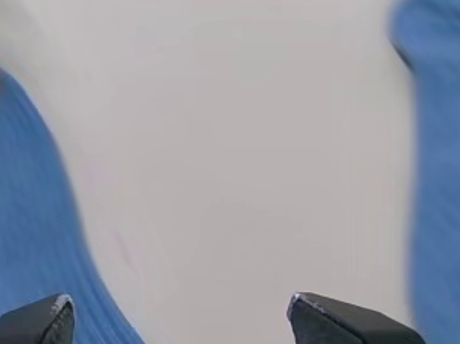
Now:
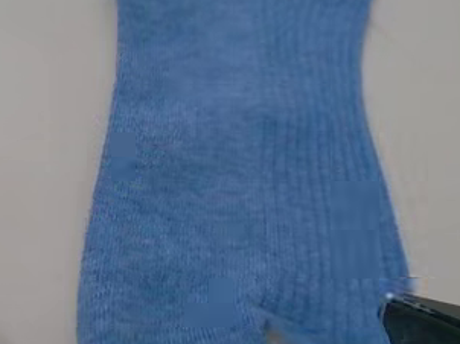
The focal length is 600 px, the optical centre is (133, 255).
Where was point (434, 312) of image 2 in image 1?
on the gripper
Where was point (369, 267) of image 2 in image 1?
out of view
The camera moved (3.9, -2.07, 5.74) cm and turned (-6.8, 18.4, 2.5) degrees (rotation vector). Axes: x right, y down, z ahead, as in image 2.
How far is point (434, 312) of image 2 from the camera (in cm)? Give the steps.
Same point in image 1: it moves with the camera, so can't triangulate
Estimated depth ≈ 8.7 cm
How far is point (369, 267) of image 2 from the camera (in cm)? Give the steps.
Same point in image 1: out of view, so can't triangulate
Estimated depth ≈ 13.0 cm
